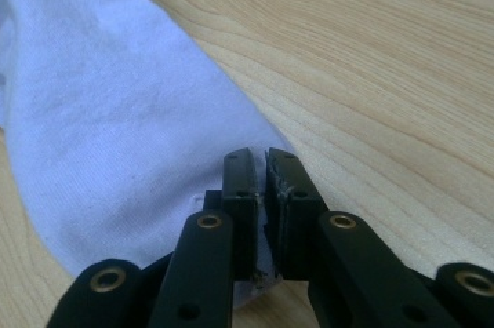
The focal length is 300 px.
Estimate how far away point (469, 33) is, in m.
0.136
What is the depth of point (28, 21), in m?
0.132
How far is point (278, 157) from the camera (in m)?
0.093
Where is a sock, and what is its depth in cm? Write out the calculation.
Pixel: (122, 113)
Endpoints: (12, 172), (189, 38)
Apparent size = √((189 − 12)² + (172 − 38)²) = 222 px
Real size ≈ 9.5 cm
Distance = focal length × real size / apparent size = 300 × 9.5 / 222 = 12.8 cm
